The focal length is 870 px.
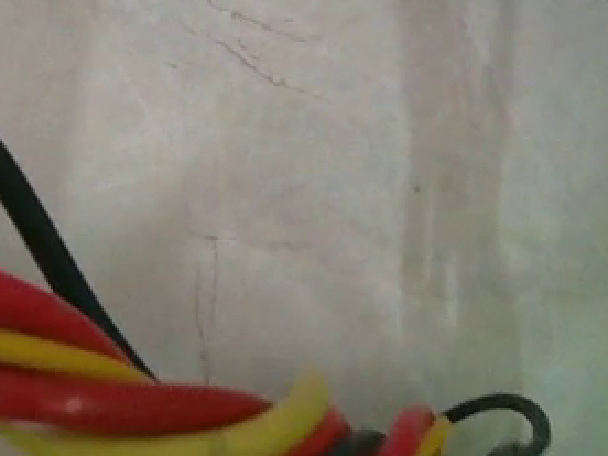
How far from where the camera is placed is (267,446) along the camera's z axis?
0.062 metres

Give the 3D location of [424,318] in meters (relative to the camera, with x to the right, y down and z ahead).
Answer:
(0.017, 0.012, 0.122)

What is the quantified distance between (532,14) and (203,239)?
2.41 inches

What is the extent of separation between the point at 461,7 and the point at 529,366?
0.054 metres

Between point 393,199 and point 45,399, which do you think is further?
point 393,199

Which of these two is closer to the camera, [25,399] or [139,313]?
[25,399]

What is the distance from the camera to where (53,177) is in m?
0.111

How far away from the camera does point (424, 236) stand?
0.123 m

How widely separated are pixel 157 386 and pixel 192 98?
64 millimetres

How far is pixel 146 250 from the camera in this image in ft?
0.372

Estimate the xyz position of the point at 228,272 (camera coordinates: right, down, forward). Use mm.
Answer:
(-10, 6, 116)

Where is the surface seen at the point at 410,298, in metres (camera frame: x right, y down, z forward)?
(0.015, 0.010, 0.122)

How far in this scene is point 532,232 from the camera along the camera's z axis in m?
0.128

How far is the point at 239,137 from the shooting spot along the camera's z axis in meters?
0.118

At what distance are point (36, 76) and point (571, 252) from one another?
0.080 m

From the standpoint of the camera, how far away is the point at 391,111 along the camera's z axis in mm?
123

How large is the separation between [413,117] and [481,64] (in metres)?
0.014

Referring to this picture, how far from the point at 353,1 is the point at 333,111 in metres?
0.017

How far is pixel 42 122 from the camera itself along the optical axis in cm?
11.1

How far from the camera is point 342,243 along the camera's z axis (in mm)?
120
